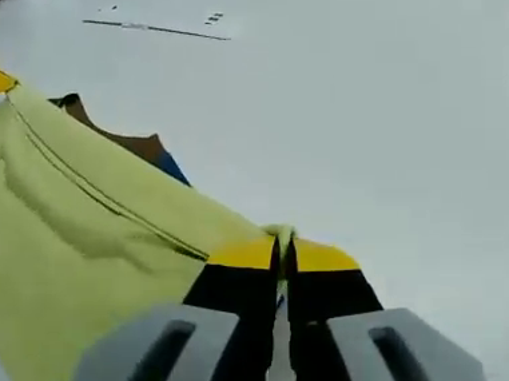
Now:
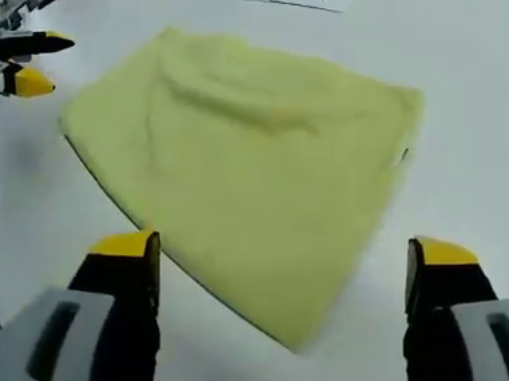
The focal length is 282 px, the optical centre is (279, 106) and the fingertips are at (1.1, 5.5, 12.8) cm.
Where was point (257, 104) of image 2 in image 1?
[74, 216]
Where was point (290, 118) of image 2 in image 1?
[104, 238]
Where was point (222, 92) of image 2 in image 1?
[45, 192]
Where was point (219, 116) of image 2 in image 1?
[42, 219]
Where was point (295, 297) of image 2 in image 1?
out of view
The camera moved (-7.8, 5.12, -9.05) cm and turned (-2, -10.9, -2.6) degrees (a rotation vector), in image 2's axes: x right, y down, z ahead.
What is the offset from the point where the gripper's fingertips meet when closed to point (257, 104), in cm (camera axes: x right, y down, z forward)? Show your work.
In image 1: (74, 216)
Lens distortion: too large to triangulate
Depth by eye ≈ 24.7 cm
Right of the camera = (x - centre x) × depth / focal length = (257 - 279) × 24.7 / 282 = -1.9 cm
Down from the camera = (y - centre y) × depth / focal length = (104 - 106) × 24.7 / 282 = -0.2 cm
From the fingertips = (right, down, depth) - fingertips = (-1.9, -0.2, 24.7) - (1.1, 5.5, 12.8) = (-3.0, -5.7, 11.9) cm
Is that point where the fingertips would close? no
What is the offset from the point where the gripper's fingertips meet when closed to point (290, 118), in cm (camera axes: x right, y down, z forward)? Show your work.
In image 1: (104, 238)
Lens distortion: too large to triangulate
Depth by eye ≈ 23.0 cm
Right of the camera = (x - centre x) × depth / focal length = (290 - 279) × 23.0 / 282 = 0.9 cm
Down from the camera = (y - centre y) × depth / focal length = (118 - 106) × 23.0 / 282 = 1.0 cm
From the fingertips = (right, down, depth) - fingertips = (0.9, 1.0, 23.0) - (1.1, 5.5, 12.8) = (-0.2, -4.5, 10.2) cm
Is that point where the fingertips would close? no
